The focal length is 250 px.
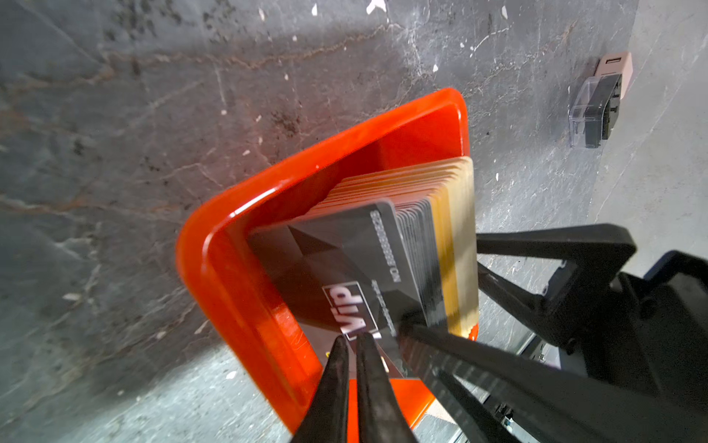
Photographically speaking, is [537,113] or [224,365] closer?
[224,365]

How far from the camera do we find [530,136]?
226mm

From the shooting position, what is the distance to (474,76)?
0.156 meters

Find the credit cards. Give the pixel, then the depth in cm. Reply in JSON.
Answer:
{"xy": [382, 184], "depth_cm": 9.7}

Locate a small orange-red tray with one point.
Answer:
[214,268]

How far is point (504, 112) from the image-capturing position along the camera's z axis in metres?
0.188

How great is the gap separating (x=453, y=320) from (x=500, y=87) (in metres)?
0.159

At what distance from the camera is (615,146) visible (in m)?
0.436

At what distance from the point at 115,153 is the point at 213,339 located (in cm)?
6.6

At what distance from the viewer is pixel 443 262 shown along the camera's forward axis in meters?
0.094

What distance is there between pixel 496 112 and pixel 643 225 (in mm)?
486

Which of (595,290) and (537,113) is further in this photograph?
(537,113)

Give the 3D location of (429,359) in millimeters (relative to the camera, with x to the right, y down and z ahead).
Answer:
(27, 50, 89)

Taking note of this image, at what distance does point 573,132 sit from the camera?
0.948 feet

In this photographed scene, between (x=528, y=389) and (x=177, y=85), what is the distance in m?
0.127

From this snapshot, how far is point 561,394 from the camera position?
0.212 ft

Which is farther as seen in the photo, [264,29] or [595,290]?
[595,290]

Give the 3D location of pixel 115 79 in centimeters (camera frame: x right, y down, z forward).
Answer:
(-6.2, -3.2, 6.5)

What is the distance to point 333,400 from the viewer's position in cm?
6.7
